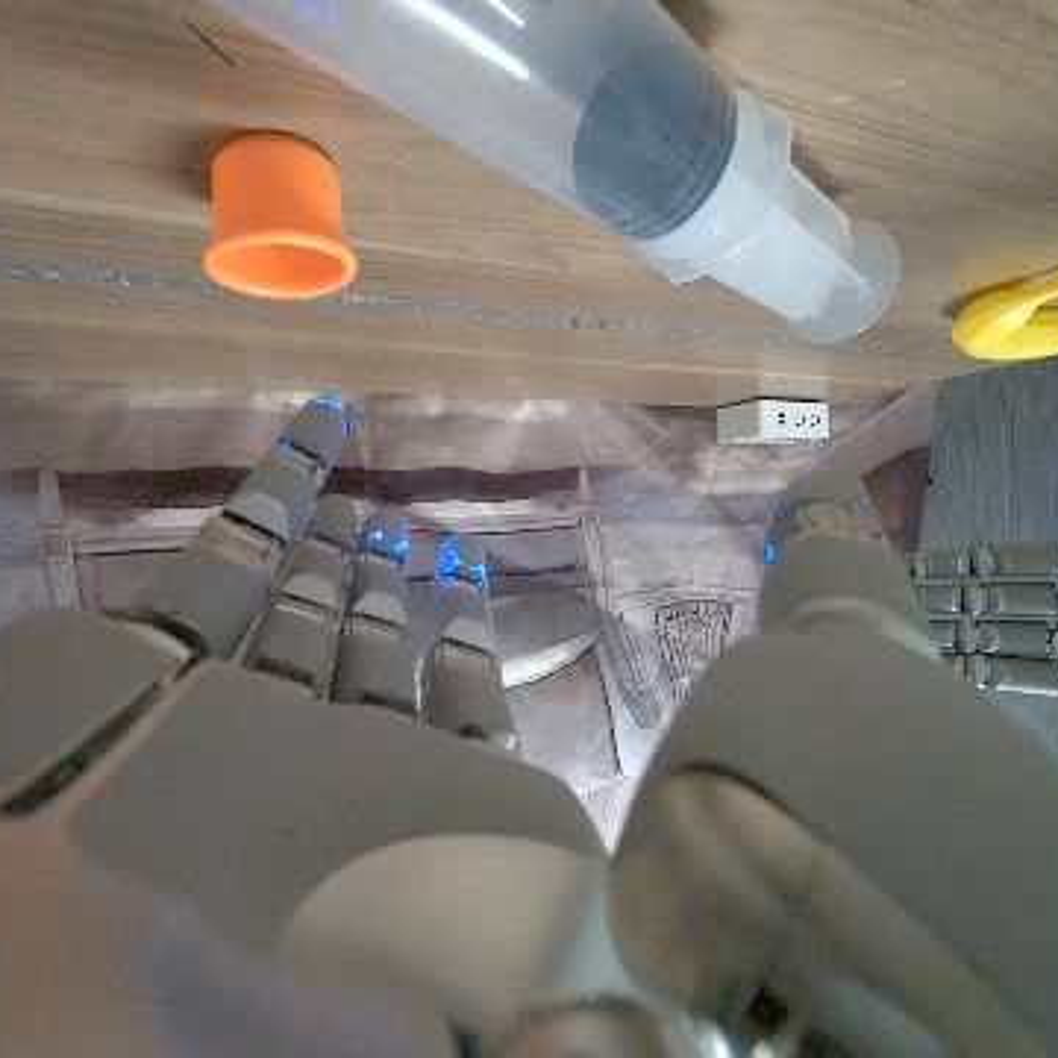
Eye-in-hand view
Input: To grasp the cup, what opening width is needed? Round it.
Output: about 5 centimeters
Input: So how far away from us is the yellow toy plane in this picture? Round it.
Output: about 46 centimeters
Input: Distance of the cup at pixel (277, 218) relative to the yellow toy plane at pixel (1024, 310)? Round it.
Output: about 52 centimeters
